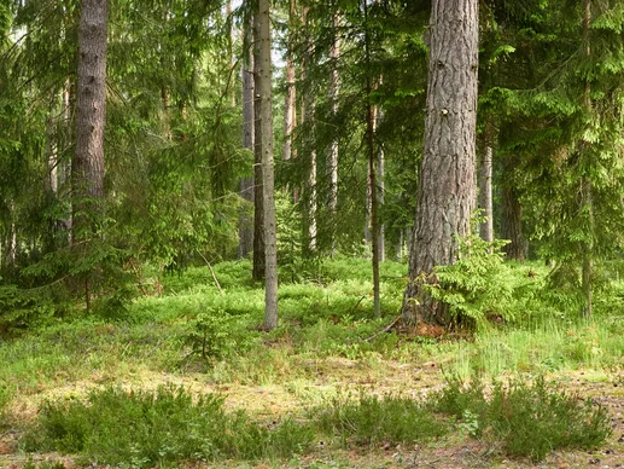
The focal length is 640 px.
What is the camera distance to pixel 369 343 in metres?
9.06

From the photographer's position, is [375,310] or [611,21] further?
[375,310]

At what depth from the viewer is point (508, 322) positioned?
9.71 meters

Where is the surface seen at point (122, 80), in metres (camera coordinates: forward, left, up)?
(15.93, 4.69, 3.81)

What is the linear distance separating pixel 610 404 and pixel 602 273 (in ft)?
16.5

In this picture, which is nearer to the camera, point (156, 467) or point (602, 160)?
point (156, 467)

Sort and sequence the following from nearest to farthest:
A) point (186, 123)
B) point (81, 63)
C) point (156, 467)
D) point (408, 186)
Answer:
point (156, 467) < point (81, 63) < point (186, 123) < point (408, 186)

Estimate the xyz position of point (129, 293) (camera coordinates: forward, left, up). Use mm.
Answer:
(12280, 3478, -1117)

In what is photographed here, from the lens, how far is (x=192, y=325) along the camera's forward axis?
1092 centimetres

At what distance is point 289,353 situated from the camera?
899 cm

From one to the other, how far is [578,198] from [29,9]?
1202 centimetres

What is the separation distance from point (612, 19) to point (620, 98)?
45.9 inches

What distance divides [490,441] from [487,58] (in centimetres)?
827

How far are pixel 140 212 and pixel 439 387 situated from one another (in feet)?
29.8

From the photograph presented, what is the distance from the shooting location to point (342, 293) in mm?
14432

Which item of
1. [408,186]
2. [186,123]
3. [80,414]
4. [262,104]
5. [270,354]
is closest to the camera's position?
[80,414]

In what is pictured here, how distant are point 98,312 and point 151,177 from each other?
334 cm

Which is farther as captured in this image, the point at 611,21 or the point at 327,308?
the point at 327,308

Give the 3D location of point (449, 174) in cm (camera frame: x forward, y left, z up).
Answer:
(955, -205, 89)

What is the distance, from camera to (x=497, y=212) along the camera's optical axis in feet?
131

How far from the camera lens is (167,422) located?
542 centimetres

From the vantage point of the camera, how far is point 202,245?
17.8 m

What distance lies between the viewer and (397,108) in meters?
12.1
